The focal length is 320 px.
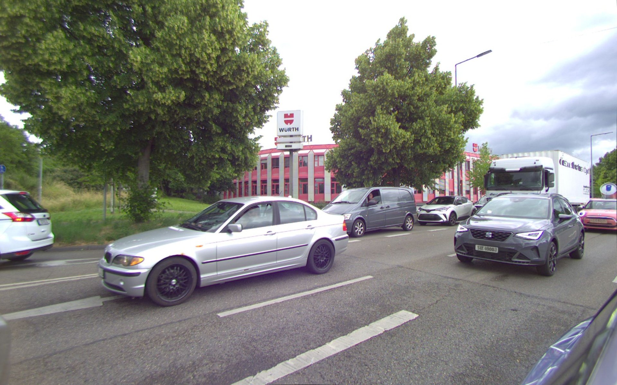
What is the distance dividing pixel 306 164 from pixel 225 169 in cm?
3190

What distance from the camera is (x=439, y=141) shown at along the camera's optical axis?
17494mm

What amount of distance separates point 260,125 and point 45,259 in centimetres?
810

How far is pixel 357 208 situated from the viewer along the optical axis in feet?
37.8

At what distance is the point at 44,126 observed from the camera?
34.1ft

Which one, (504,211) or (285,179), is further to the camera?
(285,179)

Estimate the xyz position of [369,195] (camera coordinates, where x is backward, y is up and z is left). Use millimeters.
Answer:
(-12678, -248, -2603)

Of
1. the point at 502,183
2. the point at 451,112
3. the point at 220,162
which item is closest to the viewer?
the point at 220,162

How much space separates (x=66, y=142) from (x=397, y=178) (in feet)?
57.0

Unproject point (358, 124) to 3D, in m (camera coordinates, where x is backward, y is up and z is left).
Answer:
(-19.47, 3.76, -3.31)

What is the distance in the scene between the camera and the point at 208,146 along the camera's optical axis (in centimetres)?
1139

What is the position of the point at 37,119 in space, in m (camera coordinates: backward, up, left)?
(-10.35, 2.18, 8.65)

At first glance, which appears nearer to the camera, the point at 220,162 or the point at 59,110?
the point at 59,110

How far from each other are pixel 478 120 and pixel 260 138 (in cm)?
1365

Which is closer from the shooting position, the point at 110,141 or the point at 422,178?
the point at 110,141

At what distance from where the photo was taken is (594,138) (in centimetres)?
4818

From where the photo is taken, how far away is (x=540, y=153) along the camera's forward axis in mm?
16065

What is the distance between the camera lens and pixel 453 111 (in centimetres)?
1958

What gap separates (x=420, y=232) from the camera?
39.3ft

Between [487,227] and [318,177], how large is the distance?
34.2m

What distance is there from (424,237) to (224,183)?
133 feet

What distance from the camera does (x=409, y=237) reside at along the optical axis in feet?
35.4

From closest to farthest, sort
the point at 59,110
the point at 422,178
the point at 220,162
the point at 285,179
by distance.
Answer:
the point at 59,110, the point at 220,162, the point at 422,178, the point at 285,179
